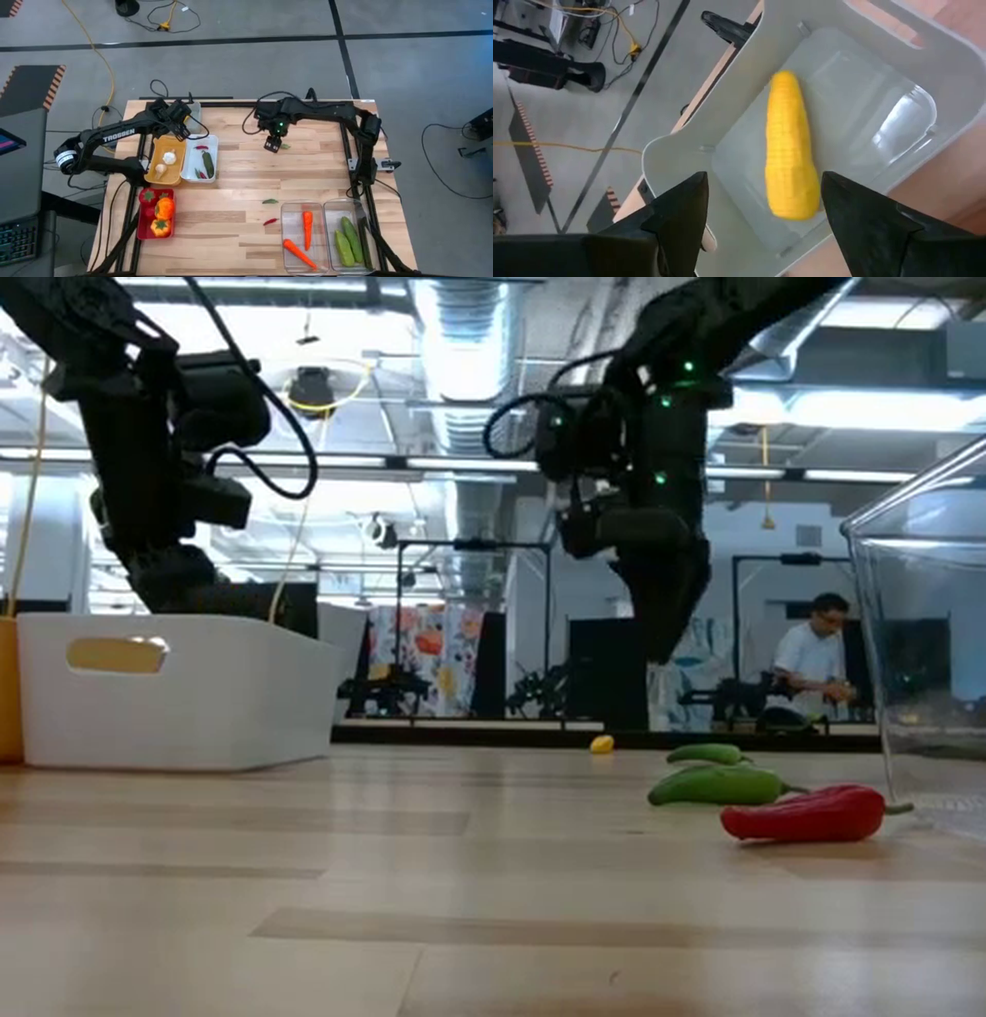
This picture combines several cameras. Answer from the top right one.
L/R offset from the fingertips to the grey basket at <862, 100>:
85 millimetres to the right
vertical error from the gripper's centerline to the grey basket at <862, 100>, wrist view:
18 millimetres up
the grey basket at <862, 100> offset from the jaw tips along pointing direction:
98 millimetres
